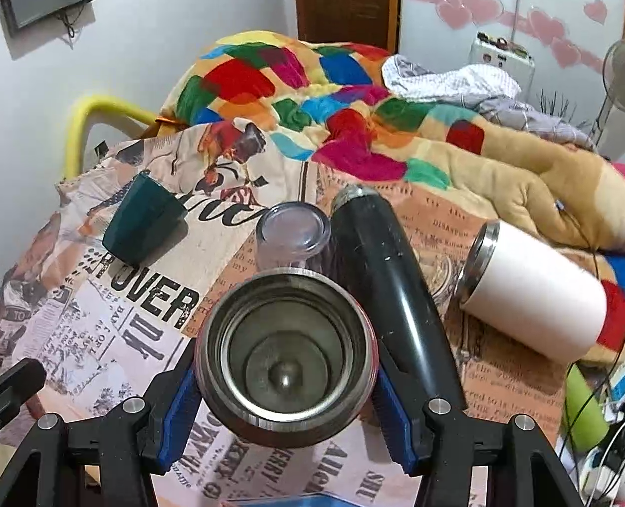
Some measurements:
[request] If I'm looking through this camera, how far away is the red steel-rimmed flask at (285, 358), in cm? A rough figure will do. Number only.
[reply] 8
[request] how far away is point (499, 336) from the camera in this shot
Give it in cm. A rough figure will do. Number only.
[reply] 24
[request] What's the extra depth of point (338, 35) beyond point (35, 270), in cm? A rough figure will do. Number only.
[reply] 182
[request] Pick the farther one: point (100, 172) or point (106, 376).
[reply] point (100, 172)
[request] Which is more close to camera, point (446, 250) or point (328, 136)?
[reply] point (446, 250)
